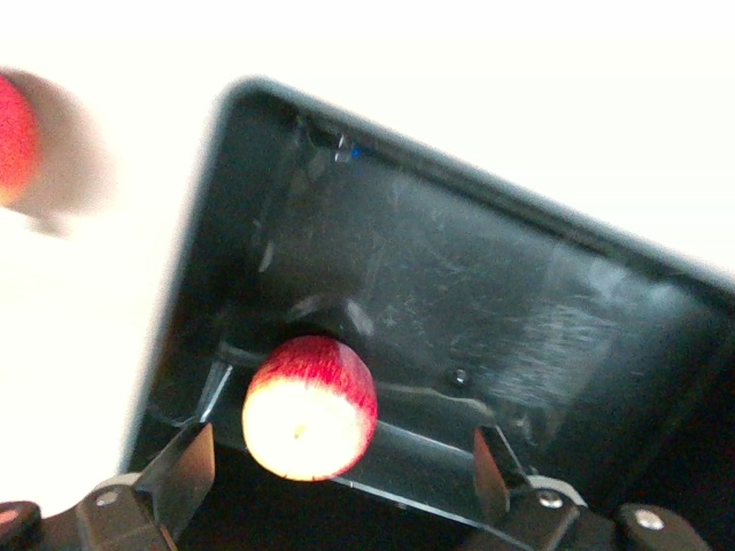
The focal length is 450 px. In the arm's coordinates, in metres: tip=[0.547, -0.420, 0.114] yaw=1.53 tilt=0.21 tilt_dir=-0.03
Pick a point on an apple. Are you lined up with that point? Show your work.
Apple: pixel (311, 405)
Going straight down, the gripper lands at: (353, 323)
Gap right in the picture ~ -0.019 m
Gap up in the picture ~ -0.018 m
Picture right, in the arm's axes = (cos(yaw), sin(yaw)) = (cos(1.53), sin(1.53)) = (0.041, 0.999)
Picture up, in the arm's axes = (-sin(yaw), cos(yaw)) = (-0.999, 0.041)
Move = gap right * picture right + gap up * picture up = -0.019 * (0.041, 0.999) + (-0.018) * (-0.999, 0.041) = (0.017, -0.020) m
Target = tip + move = (0.547, -0.420) + (0.017, -0.020) = (0.564, -0.440) m
Distance to move = sqrt(0.017**2 + (-0.020)**2) = 0.026 m
Lined up (within 0.02 m)? 0.026 >= 0.02, so no
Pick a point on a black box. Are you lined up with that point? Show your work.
Black box: pixel (459, 287)
Going straight down, the gripper lands at: (353, 323)
Gap right in the picture ~ 0.065 m
Gap up in the picture ~ 0.024 m
Picture right, in the arm's axes = (cos(yaw), sin(yaw)) = (cos(1.53), sin(1.53)) = (0.041, 0.999)
Picture up, in the arm's axes = (-sin(yaw), cos(yaw)) = (-0.999, 0.041)
Move = gap right * picture right + gap up * picture up = 0.065 * (0.041, 0.999) + 0.024 * (-0.999, 0.041) = (-0.021, 0.066) m
Target = tip + move = (0.547, -0.420) + (-0.021, 0.066) = (0.526, -0.354) m
Distance to move = sqrt((-0.021)**2 + 0.066**2) = 0.069 m
Lined up (within 0.02 m)? 0.069 >= 0.02, so no
